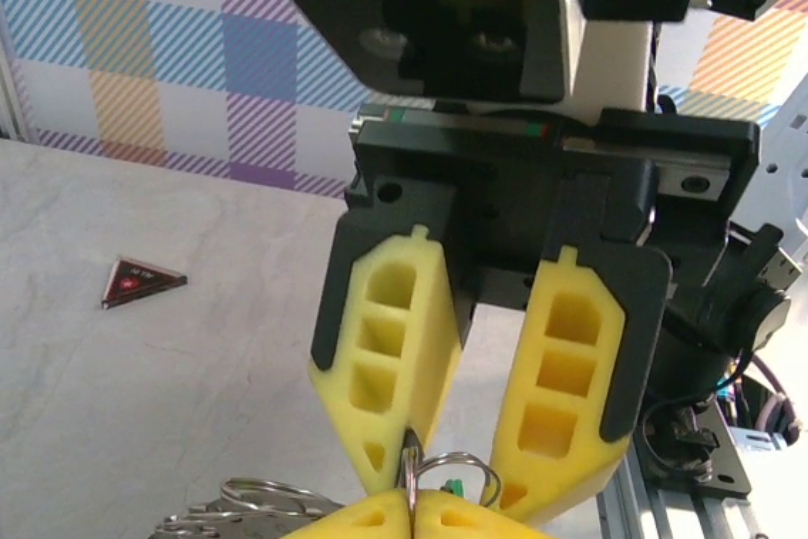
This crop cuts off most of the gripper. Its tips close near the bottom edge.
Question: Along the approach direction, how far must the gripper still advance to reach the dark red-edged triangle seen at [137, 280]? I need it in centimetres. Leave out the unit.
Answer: 35.9

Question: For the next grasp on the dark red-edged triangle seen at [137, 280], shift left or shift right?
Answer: left

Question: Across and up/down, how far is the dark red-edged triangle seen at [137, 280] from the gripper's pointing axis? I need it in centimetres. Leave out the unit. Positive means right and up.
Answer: -22.6, -10.7

